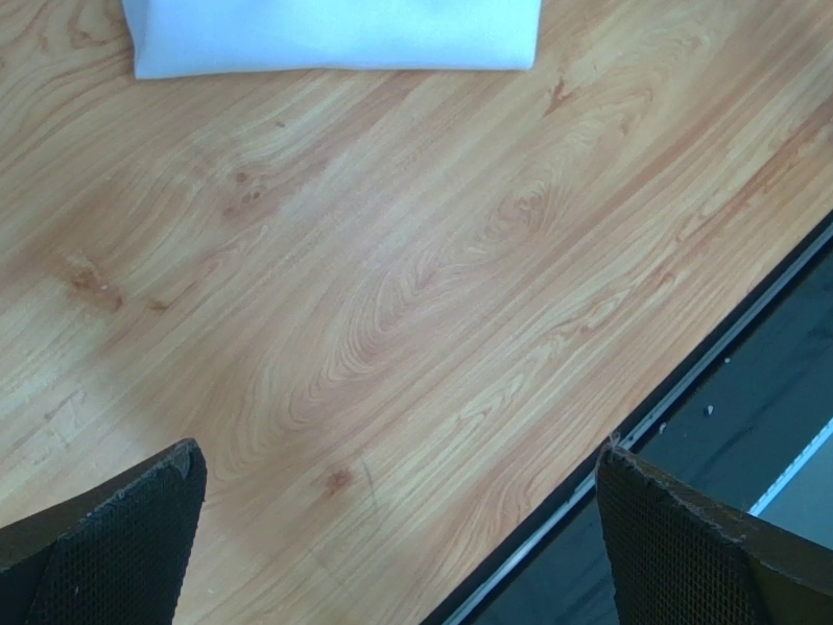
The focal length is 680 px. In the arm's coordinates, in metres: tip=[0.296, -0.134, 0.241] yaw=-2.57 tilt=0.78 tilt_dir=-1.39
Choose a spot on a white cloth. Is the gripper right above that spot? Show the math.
White cloth: at (204, 31)
Going straight down, the gripper lands at: (249, 342)
Error right in the picture ≈ -0.020 m
Error up in the picture ≈ 0.150 m
Picture right, in the arm's axes = (cos(yaw), sin(yaw)) = (cos(-2.57), sin(-2.57)) = (-0.841, -0.541)
Picture up, in the arm's axes = (-sin(yaw), cos(yaw)) = (0.541, -0.841)
Move = error right · picture right + error up · picture up = -0.020 · (-0.841, -0.541) + 0.150 · (0.541, -0.841) = (0.098, -0.115) m
Target = tip + move = (0.296, -0.134) + (0.098, -0.115) = (0.394, -0.249) m
Distance to move = √(0.098² + (-0.115)²) = 0.151 m
Lined up (within 0.02 m)? 0.151 ≥ 0.02, so no
